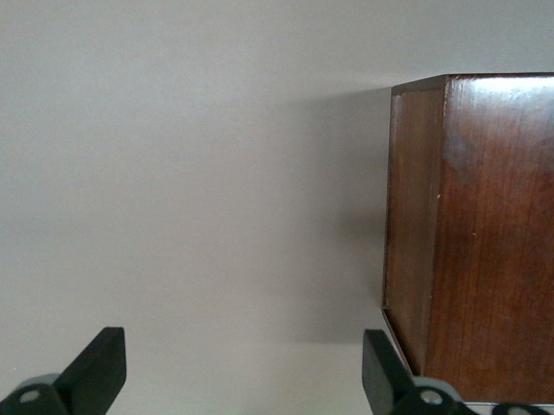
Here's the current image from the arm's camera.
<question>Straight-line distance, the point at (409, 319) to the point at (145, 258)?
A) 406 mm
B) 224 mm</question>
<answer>A)</answer>
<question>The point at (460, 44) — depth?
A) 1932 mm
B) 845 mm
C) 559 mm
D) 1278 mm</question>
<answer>C)</answer>
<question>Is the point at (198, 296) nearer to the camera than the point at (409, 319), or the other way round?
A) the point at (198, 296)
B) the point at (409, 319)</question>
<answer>B)</answer>
